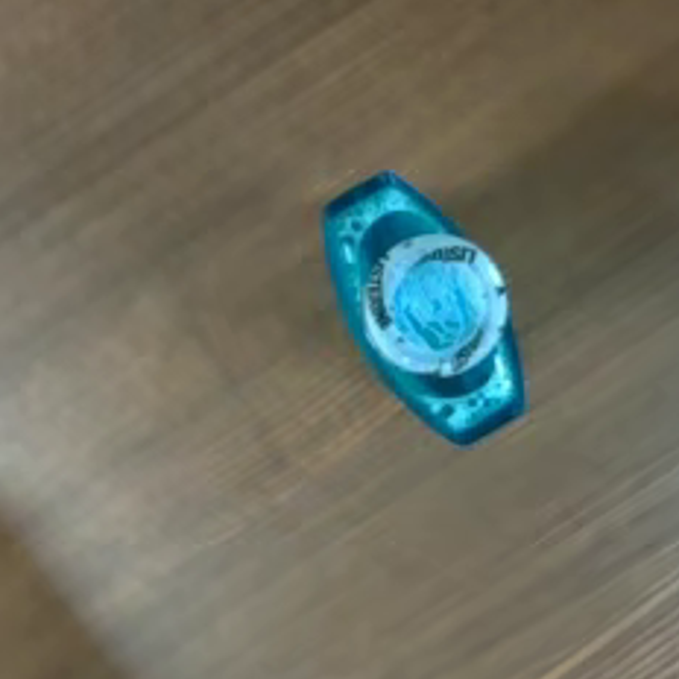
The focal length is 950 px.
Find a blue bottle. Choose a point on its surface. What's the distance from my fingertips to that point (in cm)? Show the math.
Where the fingertips would meet: pixel (383, 668), depth: about 9.5 cm
Blue bottle: pixel (417, 279), depth: about 20.8 cm
Forward = object depth - fingertip depth = 20.8 - 9.5 = 11.3 cm
Right of the fingertips: about 0.7 cm
Down from the fingertips: about -4.4 cm
Straight-line distance = sqrt(forward^2 + right^2 + down^2) = sqrt(11.3^2 + 0.7^2 + (-4.4)^2) = 12.1 cm
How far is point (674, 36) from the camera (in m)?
0.382
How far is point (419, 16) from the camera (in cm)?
38.2
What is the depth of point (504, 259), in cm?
38.0
